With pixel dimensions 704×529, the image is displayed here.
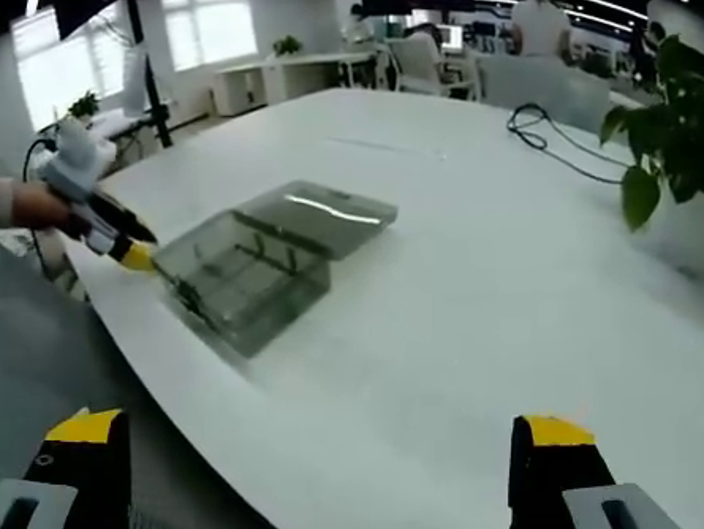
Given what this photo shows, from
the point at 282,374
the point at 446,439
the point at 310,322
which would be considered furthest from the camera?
the point at 310,322

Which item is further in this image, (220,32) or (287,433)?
(220,32)

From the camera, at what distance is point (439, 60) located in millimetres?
1862

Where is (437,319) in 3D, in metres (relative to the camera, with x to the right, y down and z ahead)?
(0.077, 0.048, 0.290)

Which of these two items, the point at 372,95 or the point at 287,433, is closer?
the point at 287,433

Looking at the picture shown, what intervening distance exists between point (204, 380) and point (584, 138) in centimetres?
104.2

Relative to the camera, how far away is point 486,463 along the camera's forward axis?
18.4cm

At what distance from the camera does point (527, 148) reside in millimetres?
649

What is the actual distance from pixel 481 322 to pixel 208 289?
27.8 centimetres

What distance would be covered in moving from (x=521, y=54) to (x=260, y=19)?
175.74 inches

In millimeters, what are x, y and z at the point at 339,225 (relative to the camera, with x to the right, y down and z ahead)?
(-14, -43, 373)

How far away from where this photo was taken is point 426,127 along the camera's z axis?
0.76 metres

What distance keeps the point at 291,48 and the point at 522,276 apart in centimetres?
454.6

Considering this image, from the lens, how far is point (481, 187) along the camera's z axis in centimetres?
48.9

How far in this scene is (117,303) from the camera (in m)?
0.32

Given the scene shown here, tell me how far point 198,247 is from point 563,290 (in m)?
0.41

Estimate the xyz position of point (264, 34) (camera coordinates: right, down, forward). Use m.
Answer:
(-1.339, -3.832, 4.451)

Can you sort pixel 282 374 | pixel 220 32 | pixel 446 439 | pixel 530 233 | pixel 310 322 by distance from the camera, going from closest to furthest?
pixel 446 439 < pixel 282 374 < pixel 310 322 < pixel 530 233 < pixel 220 32

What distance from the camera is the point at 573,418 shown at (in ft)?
0.64

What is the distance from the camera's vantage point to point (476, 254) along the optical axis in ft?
1.18

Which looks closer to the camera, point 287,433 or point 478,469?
point 478,469

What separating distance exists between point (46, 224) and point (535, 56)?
8.319ft

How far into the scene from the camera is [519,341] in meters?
0.26
